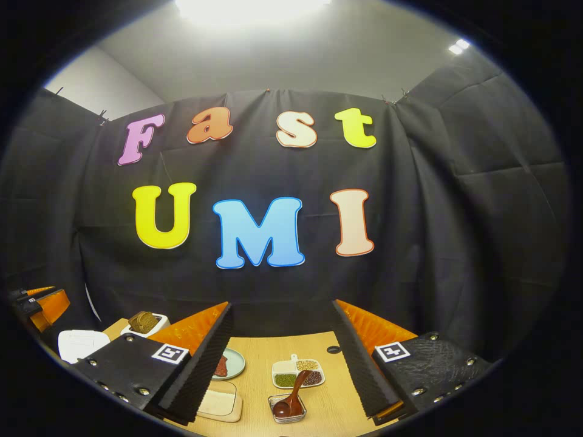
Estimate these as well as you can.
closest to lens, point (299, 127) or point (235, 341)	point (235, 341)
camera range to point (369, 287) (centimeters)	78.0
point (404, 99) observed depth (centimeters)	88.8
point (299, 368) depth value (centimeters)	46.5
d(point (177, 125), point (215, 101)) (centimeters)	25.3
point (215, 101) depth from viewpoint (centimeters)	81.0
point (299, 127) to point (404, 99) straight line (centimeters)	80.4
